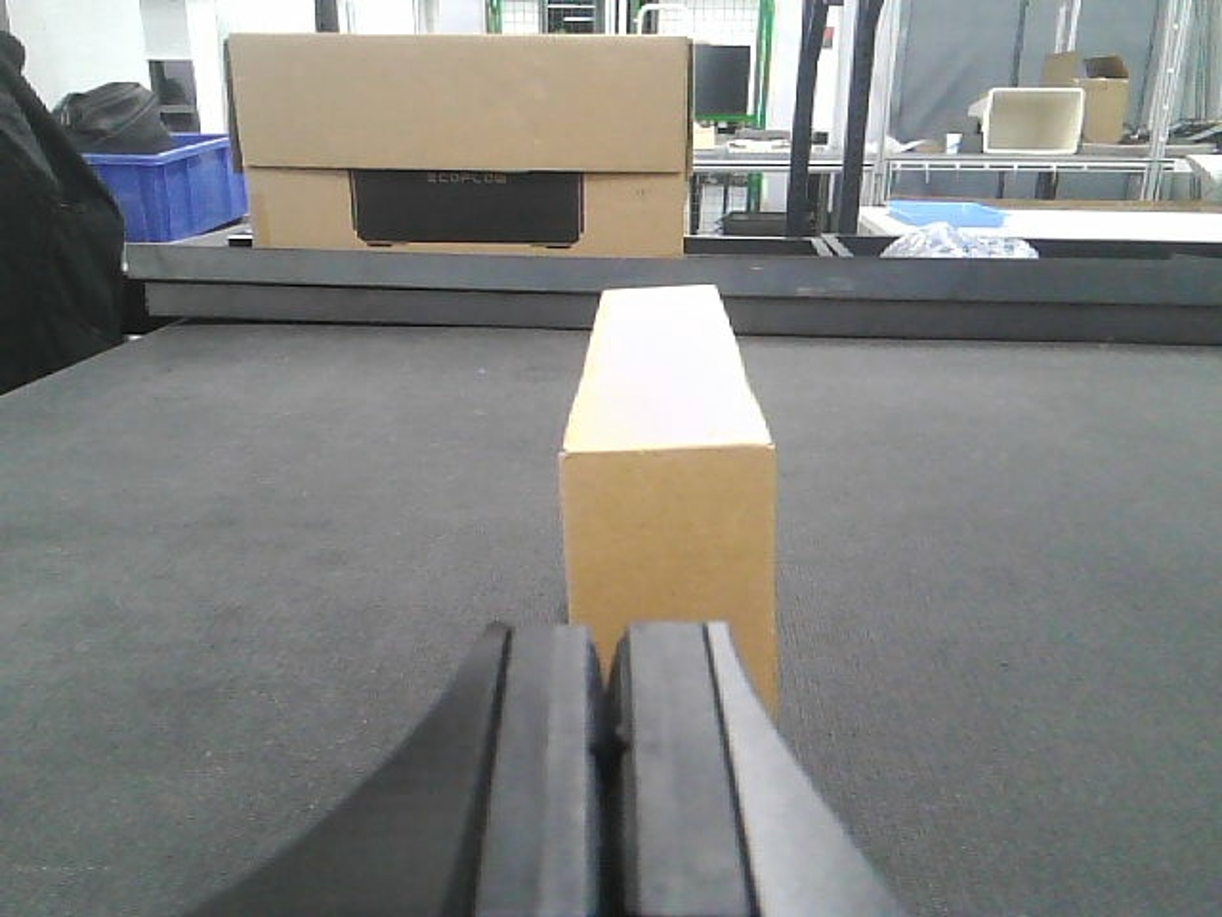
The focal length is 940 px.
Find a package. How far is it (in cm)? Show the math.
Pixel: (669, 501)
Endpoints: (560, 501), (776, 499)
Size in pixels = √((776 − 560)² + (501 − 499)²) = 216 px
Actual size ≈ 5.4 cm
Depth = focal length × actual size ÷ size in pixels = 940 × 5.4 ÷ 216 = 23.5 cm
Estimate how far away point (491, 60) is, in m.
0.947
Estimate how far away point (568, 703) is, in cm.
9.1
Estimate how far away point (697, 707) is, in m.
0.093
